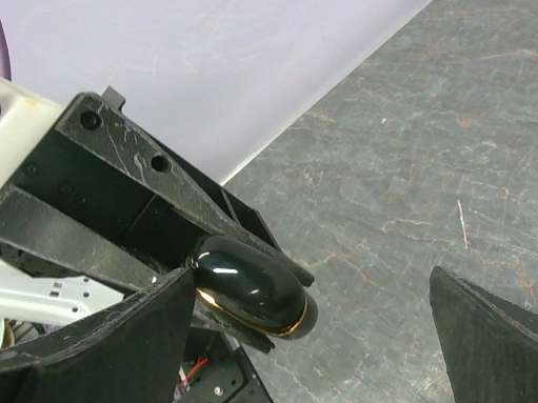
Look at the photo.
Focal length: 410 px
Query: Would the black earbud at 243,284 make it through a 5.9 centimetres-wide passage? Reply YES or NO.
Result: YES
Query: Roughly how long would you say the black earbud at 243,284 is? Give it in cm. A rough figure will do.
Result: It measures roughly 5 centimetres.
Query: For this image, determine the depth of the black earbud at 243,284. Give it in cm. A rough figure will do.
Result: The depth is 15 centimetres.
